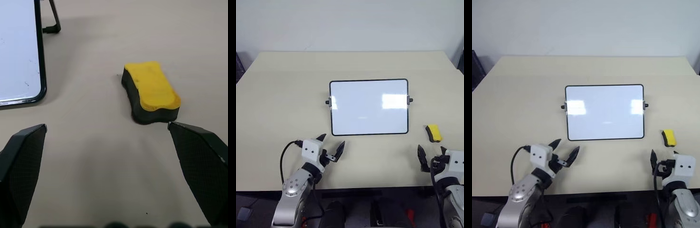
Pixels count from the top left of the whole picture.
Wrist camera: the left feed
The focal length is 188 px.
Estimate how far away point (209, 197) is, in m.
0.07
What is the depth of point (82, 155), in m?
0.14
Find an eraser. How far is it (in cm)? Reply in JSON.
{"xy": [150, 91], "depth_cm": 15.7}
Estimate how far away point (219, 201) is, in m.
0.07
